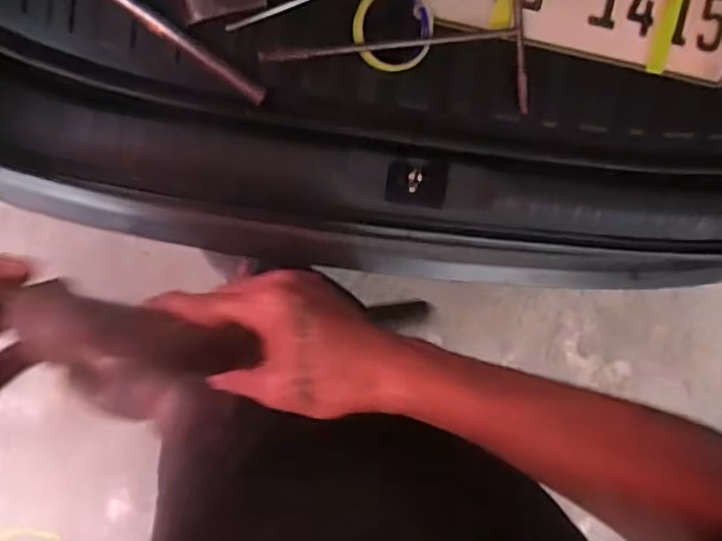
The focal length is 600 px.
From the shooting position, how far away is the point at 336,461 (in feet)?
1.723

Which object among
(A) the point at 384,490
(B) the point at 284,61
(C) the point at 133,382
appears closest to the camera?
(C) the point at 133,382

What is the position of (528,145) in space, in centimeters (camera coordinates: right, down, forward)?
(19.4, -14.7, 72.1)

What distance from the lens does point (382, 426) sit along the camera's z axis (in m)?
0.518

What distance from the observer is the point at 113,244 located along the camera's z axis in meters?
1.261

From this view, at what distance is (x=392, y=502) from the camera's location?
1.644 ft

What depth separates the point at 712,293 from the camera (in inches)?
60.21

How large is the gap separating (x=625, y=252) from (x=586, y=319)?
660 mm

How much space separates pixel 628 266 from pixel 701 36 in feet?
1.145

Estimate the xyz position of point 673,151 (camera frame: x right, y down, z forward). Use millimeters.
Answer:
(380, -148, 775)

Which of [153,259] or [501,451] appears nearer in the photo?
[501,451]

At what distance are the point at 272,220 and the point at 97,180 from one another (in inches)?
8.73

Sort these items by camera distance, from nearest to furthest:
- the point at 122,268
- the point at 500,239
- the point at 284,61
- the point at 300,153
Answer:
1. the point at 284,61
2. the point at 300,153
3. the point at 500,239
4. the point at 122,268

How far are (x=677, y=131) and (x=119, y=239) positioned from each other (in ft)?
3.405

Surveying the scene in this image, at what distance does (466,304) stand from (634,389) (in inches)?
18.82

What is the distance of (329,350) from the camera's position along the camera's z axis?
34.0 centimetres

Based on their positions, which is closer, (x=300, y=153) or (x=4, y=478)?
(x=300, y=153)

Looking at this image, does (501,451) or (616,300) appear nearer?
(501,451)

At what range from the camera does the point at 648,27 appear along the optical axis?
71.1 cm

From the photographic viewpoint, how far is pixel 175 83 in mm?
621

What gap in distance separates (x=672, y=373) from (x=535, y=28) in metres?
1.144

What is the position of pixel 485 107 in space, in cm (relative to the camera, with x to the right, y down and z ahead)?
(13.7, -18.3, 68.0)

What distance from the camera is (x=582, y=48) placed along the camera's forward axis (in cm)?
68.8
